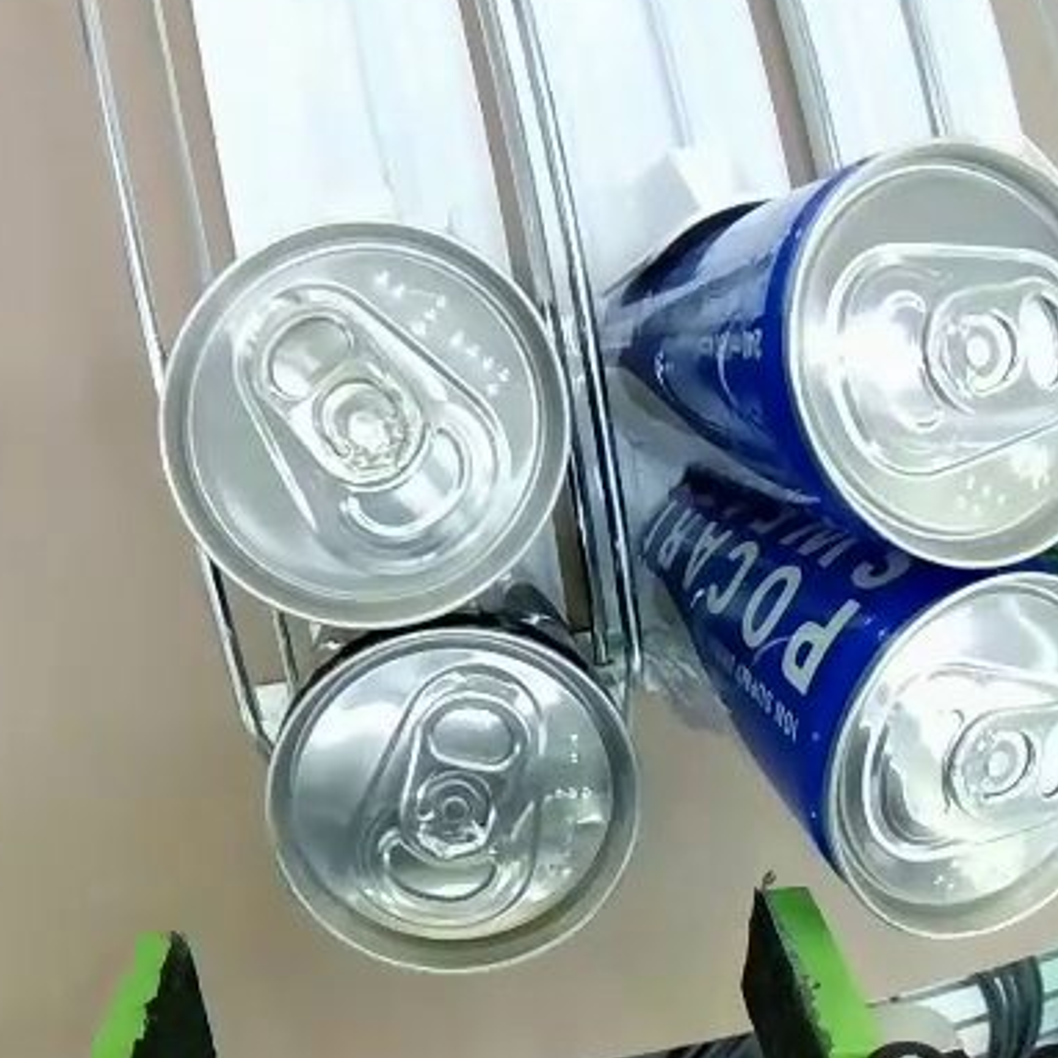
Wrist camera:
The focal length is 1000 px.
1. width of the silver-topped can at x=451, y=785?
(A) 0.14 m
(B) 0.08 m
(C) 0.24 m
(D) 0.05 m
D
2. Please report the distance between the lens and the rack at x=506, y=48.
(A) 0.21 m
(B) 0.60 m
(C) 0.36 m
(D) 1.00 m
A
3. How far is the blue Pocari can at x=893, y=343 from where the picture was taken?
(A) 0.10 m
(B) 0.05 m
A
